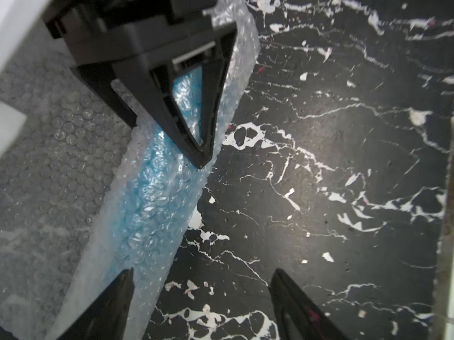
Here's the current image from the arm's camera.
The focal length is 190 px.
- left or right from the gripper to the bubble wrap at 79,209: left
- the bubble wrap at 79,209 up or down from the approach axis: down
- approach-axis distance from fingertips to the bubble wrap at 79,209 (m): 0.089
